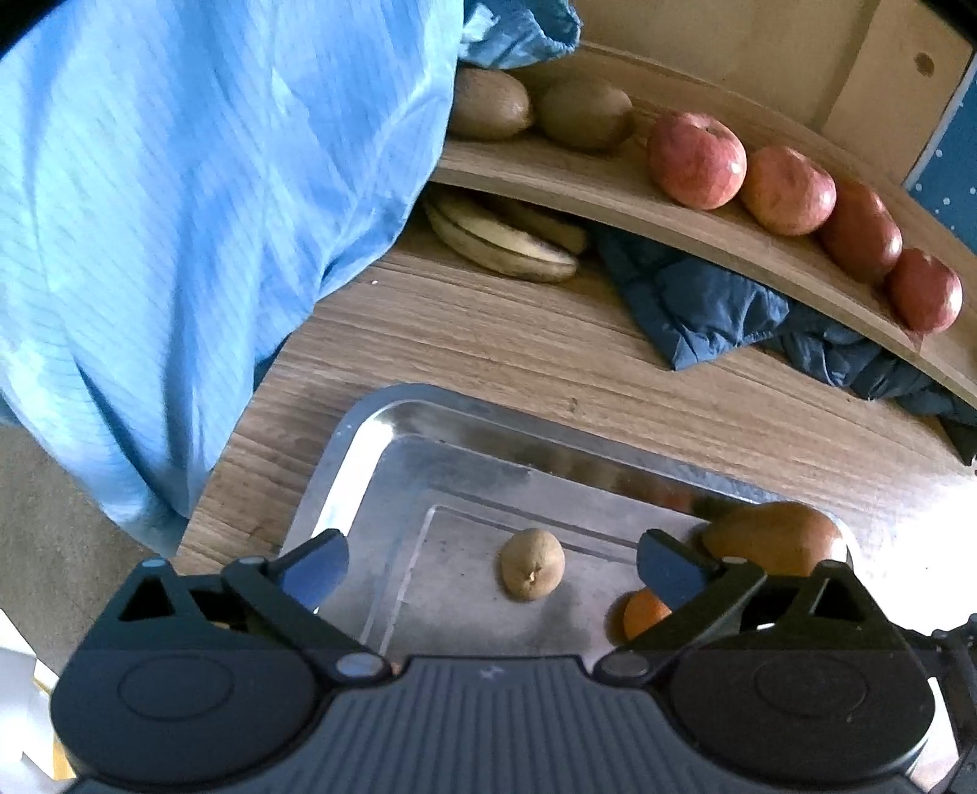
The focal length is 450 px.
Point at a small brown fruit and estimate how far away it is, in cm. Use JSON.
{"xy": [530, 558], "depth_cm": 17.6}
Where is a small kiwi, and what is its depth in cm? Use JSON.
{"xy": [493, 109], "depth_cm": 22.6}
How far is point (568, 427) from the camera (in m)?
0.216
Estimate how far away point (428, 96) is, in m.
0.191
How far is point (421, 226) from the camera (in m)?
0.298
